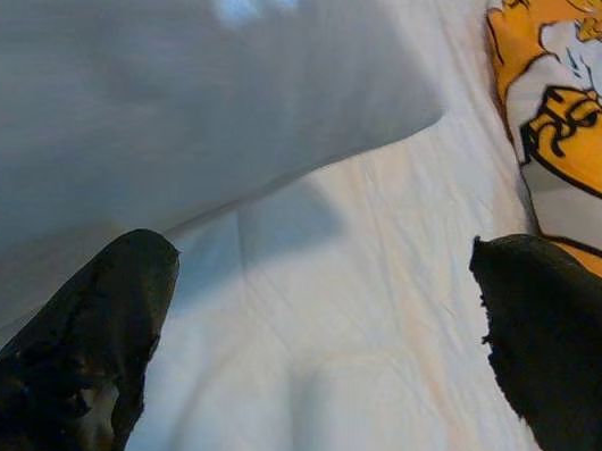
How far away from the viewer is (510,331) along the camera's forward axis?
0.285 ft

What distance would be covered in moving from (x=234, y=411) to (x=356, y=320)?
83 millimetres

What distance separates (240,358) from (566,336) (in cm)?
16.4

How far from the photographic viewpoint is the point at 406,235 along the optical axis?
0.303m

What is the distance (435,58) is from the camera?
1.382ft

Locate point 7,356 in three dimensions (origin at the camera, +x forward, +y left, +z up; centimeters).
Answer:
(6.0, 3.8, -1.7)

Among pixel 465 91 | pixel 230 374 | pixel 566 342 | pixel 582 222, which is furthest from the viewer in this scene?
pixel 465 91

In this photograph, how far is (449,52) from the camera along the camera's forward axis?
1.444 ft

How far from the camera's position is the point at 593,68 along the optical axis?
0.556 metres

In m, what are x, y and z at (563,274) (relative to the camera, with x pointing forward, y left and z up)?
(0.079, -0.044, -0.008)

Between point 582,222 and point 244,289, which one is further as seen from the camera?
point 582,222

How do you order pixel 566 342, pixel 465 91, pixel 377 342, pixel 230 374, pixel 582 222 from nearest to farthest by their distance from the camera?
1. pixel 566 342
2. pixel 230 374
3. pixel 377 342
4. pixel 582 222
5. pixel 465 91

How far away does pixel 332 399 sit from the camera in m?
0.228

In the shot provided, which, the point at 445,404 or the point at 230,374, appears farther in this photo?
the point at 445,404

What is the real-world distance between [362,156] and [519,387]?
9.43 inches

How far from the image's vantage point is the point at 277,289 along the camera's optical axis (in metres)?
0.240

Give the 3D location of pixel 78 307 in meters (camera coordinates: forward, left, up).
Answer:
(0.067, 0.032, -0.012)

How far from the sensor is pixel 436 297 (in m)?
0.294

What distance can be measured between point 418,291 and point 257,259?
0.109 metres

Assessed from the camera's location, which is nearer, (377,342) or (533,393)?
(533,393)

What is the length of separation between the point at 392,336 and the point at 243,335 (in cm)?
8.9

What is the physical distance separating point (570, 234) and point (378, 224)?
0.156 meters

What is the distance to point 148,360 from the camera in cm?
8.0
